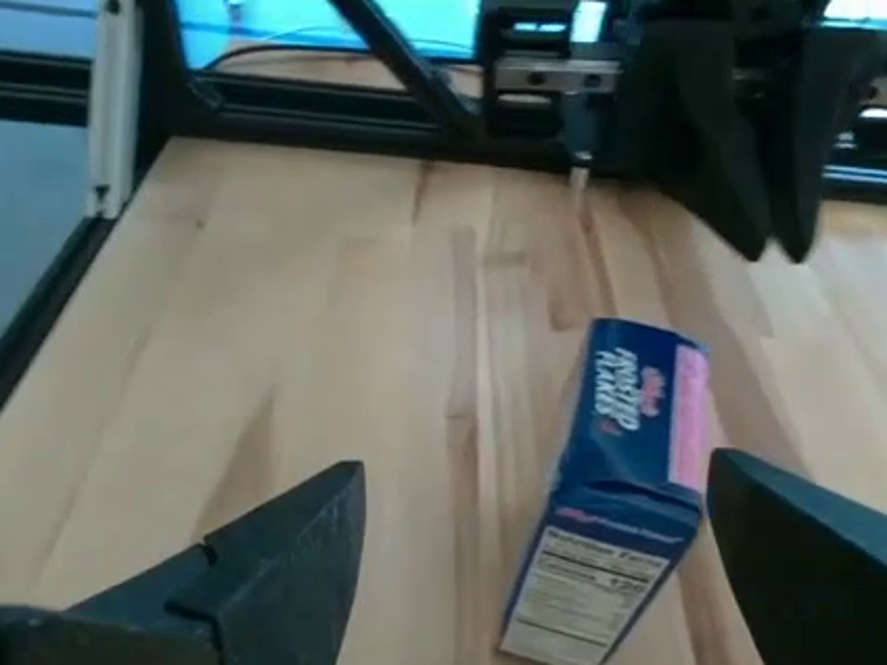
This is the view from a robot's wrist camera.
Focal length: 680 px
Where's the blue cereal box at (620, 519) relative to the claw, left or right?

right

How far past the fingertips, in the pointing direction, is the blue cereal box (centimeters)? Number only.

6.3

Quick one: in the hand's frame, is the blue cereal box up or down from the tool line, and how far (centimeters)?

5.1 down

